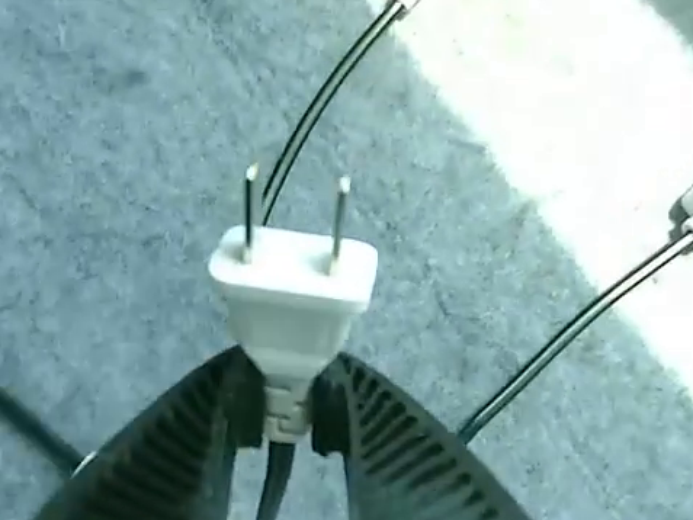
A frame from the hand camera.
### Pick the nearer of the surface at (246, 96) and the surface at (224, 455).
The surface at (224, 455) is nearer.

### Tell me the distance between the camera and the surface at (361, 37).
About 0.257 meters.

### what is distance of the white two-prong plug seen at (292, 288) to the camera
I'd say 0.107 meters.

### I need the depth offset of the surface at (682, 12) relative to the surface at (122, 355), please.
Something like 0.051 meters.

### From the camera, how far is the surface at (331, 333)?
I'd say 0.114 meters.

